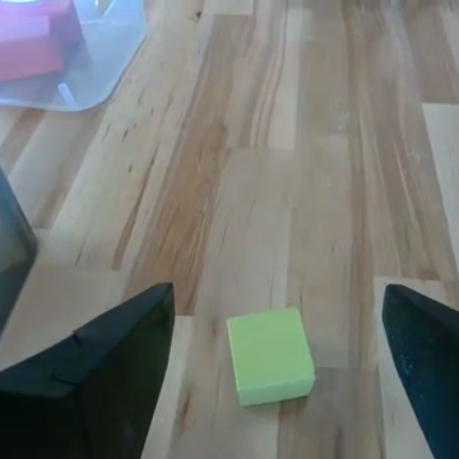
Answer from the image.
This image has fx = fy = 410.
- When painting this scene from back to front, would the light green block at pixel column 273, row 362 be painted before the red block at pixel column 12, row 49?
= no
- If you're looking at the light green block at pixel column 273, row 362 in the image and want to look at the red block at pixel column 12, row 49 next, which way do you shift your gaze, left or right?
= left
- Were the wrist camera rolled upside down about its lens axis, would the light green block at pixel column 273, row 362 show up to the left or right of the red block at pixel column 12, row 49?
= left
